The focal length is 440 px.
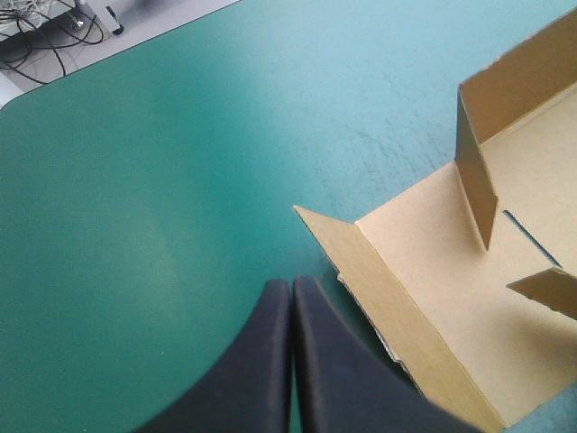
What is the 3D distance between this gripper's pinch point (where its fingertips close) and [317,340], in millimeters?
36

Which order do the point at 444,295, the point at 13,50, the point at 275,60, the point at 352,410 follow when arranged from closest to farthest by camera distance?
1. the point at 352,410
2. the point at 444,295
3. the point at 275,60
4. the point at 13,50

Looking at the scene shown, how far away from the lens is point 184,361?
37.0 cm

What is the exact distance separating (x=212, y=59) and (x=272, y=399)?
510mm

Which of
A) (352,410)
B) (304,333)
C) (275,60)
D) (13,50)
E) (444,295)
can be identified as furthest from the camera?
(13,50)

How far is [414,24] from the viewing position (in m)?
0.482

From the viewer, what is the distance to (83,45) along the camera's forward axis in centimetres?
214.3

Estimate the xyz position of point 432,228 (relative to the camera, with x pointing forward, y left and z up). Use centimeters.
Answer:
(36.8, -12.1, -2.8)

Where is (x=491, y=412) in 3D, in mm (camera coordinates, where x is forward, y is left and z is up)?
(296, -136, -143)

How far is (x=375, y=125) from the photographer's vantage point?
43.4cm

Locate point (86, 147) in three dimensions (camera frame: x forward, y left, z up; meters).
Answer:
(0.512, 0.227, 0.053)

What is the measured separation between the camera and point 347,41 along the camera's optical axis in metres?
0.494

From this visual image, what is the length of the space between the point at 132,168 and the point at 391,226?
0.280 metres

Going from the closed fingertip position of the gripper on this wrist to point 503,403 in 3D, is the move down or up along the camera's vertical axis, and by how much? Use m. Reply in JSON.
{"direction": "down", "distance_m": 0.109}

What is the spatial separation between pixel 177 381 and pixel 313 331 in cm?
31.7

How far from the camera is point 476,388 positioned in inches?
12.02

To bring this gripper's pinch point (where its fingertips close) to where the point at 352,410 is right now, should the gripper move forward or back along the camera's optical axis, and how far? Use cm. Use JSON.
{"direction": "back", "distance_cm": 5.8}

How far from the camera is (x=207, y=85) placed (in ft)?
1.683

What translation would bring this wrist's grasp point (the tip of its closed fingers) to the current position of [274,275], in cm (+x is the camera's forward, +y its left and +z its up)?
(26.6, 1.1, -3.9)

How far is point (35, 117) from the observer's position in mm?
553

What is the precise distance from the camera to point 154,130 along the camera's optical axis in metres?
0.500

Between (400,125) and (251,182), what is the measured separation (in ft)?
0.505

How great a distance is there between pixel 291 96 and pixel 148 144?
6.54 inches

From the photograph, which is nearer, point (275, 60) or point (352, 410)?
point (352, 410)

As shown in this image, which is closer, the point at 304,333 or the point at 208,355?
the point at 304,333

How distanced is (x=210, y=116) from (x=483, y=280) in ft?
1.032
